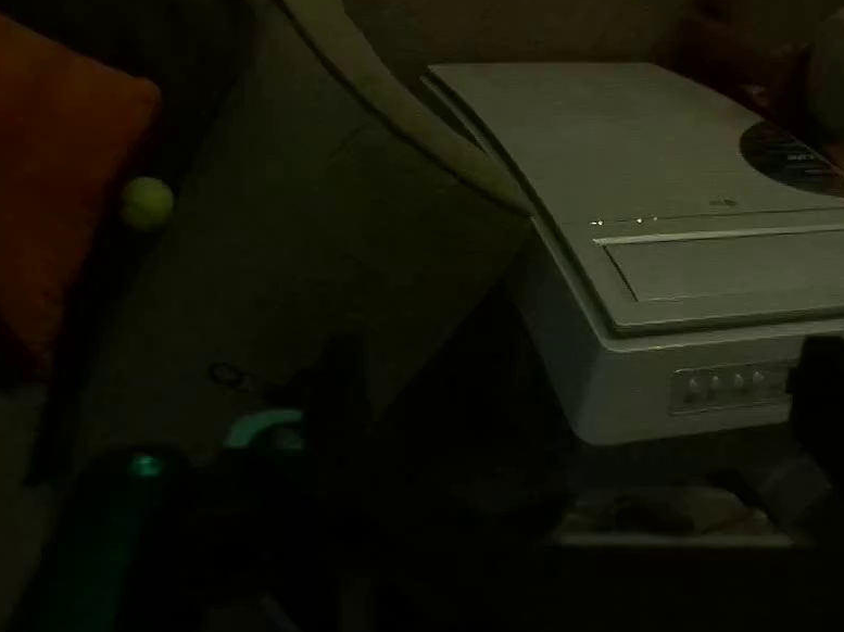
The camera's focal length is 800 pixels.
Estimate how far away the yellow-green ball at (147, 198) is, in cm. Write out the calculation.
Actual span ~ 6.1 cm
Edge pixels: (147, 177), (147, 230)
Span in pixels = 230 - 177 = 53 px
Distance = focal length * actual span / span in pixels = 800 * 6.1 / 53 = 92.1 cm
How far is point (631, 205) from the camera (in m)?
0.91
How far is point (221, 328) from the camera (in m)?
0.82
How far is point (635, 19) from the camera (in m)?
1.38
